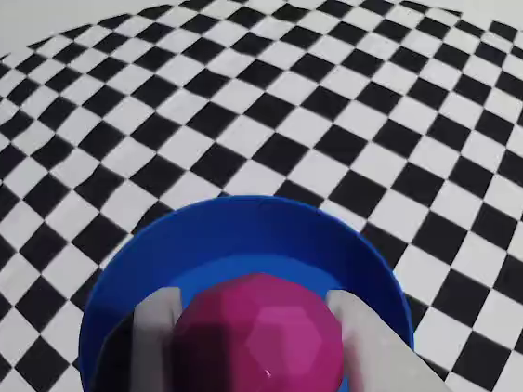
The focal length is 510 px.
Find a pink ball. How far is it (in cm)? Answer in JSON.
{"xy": [258, 344], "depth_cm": 8.8}
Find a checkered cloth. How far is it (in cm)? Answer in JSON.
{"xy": [386, 115], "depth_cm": 25.0}
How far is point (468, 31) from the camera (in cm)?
29.2
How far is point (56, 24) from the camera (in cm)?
31.8
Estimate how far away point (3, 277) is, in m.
0.204
